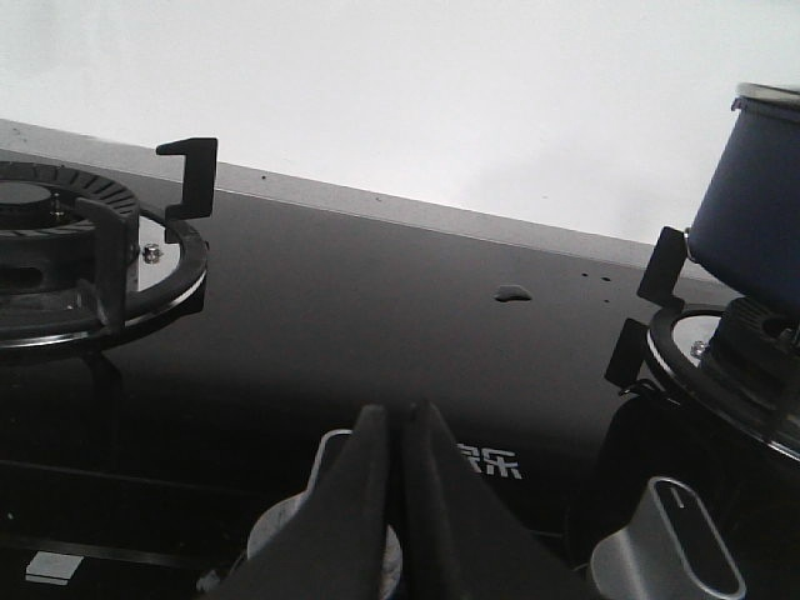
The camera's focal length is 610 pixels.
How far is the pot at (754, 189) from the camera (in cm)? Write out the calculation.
Real span ≈ 10.9 cm
Edges: (743, 84), (743, 294)
Span in the image = 294 - 84 = 210 px
Depth = focal length · real span / span in the image = 610 · 10.9 / 210 = 31.7 cm
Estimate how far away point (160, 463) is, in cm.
21.0
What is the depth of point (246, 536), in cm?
18.9
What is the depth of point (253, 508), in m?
0.200
